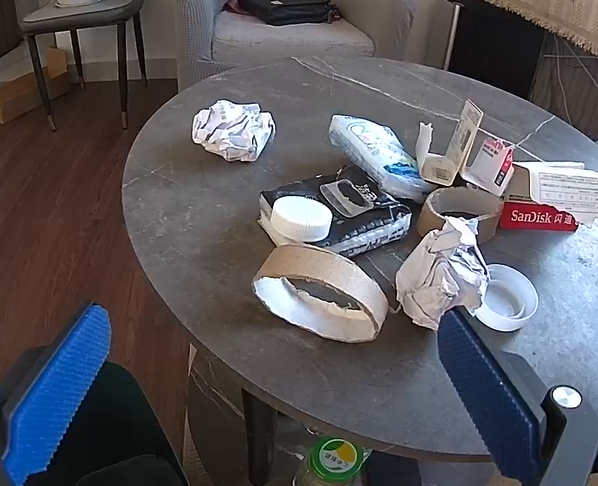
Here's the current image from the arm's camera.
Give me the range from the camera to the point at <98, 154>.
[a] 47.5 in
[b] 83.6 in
a

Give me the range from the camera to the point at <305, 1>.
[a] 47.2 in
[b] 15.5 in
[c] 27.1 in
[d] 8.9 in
a

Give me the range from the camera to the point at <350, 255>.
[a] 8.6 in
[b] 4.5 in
a

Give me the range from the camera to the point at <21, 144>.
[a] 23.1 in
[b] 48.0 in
b

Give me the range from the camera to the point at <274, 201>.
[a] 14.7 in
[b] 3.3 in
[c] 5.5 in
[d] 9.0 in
d

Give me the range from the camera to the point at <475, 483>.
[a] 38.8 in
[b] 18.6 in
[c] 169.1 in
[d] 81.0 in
b

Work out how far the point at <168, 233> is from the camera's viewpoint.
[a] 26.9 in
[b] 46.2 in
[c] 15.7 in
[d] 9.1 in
d

